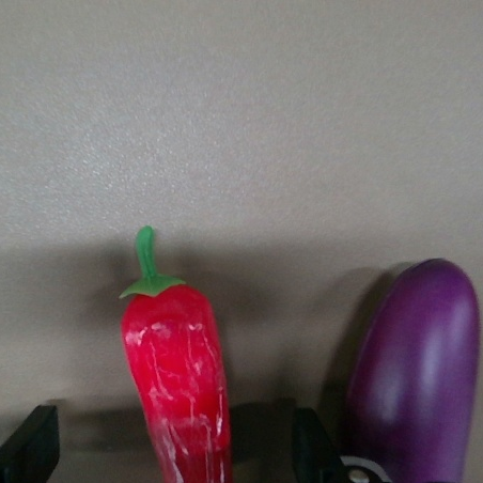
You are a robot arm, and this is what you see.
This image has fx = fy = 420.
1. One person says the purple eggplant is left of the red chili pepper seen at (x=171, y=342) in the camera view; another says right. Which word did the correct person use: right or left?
right
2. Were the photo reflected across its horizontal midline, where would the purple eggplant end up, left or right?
right
